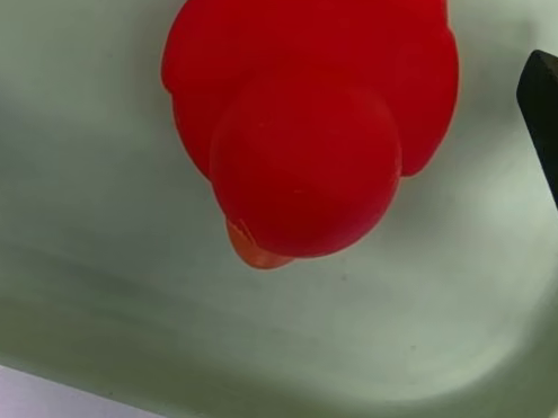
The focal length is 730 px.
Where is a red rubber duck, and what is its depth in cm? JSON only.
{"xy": [309, 59], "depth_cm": 10.2}
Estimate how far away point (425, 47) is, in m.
0.10
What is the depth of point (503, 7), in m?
0.13
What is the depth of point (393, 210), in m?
0.14
